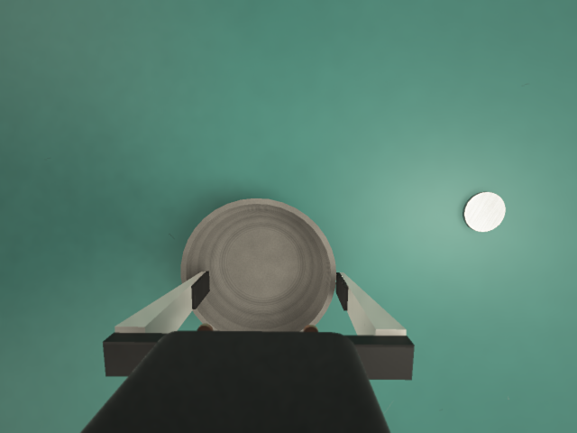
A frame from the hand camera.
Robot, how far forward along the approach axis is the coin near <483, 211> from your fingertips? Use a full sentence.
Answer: The forward offset of the coin near <483, 211> from the gripper's fingertips along the gripper's axis is 1.4 centimetres.
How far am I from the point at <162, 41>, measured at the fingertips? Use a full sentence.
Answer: Measured at the fingertips, my distance to the point at <162, 41> is 15.7 centimetres.
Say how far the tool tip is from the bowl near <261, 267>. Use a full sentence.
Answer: Right now, the bowl near <261, 267> is 1.7 centimetres from the gripper tips.
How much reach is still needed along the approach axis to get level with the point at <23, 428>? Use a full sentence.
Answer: Counting only the direction the gripper points, the point at <23, 428> is ahead of the jaw tips by 2.3 centimetres.
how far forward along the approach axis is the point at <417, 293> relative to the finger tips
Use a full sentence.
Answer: The forward offset of the point at <417, 293> from the gripper's fingertips along the gripper's axis is 1.8 centimetres.
